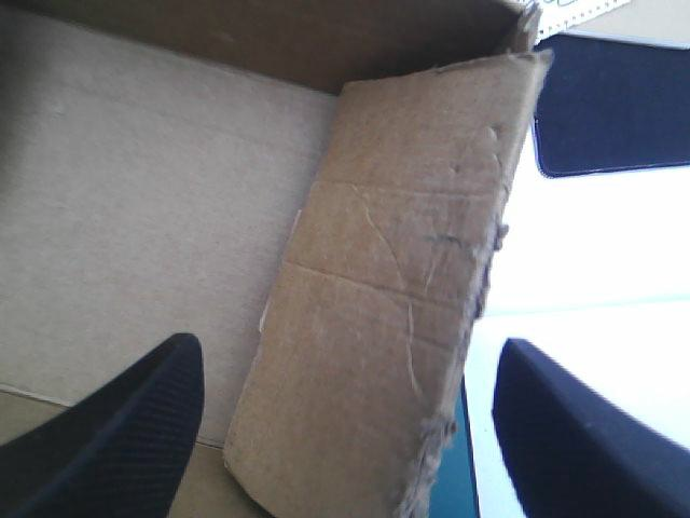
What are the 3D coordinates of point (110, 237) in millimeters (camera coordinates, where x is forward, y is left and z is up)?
(271, 118, -2)

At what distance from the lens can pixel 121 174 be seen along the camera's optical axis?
27.5 centimetres

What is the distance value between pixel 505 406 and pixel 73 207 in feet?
0.781

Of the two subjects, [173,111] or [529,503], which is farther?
[173,111]

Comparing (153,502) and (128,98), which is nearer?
(153,502)

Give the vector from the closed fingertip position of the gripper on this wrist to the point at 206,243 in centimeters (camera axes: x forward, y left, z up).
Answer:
(15.1, 7.2, 2.7)

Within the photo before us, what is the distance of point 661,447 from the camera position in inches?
3.08

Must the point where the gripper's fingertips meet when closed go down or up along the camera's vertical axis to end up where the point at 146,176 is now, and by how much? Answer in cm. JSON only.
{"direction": "up", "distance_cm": 6.2}

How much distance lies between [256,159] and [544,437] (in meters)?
0.215

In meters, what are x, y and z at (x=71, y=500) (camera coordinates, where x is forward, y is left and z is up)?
(0.067, 0.034, -0.033)

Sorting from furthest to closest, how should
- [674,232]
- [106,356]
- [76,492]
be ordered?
[674,232] → [106,356] → [76,492]

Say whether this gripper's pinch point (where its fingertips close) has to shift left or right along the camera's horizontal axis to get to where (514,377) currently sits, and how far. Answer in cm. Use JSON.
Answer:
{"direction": "right", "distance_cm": 3.3}

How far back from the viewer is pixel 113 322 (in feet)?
0.874

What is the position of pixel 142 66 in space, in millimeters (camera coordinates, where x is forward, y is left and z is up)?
(282, 106, 88)

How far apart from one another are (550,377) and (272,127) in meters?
0.214

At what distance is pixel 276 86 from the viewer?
0.285 metres

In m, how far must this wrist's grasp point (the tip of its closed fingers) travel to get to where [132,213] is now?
0.191

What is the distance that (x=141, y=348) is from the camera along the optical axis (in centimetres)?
26.5

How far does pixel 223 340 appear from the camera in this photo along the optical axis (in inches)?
10.53

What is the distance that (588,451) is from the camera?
0.081 meters

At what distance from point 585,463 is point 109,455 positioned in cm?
7.1

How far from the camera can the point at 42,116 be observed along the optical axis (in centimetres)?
27.6

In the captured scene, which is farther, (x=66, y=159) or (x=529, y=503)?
(x=66, y=159)

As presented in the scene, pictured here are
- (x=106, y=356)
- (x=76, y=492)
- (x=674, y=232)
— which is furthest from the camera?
(x=674, y=232)

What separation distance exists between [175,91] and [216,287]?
10.6 cm

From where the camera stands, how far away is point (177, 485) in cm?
10.8

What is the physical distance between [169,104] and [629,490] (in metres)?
0.267
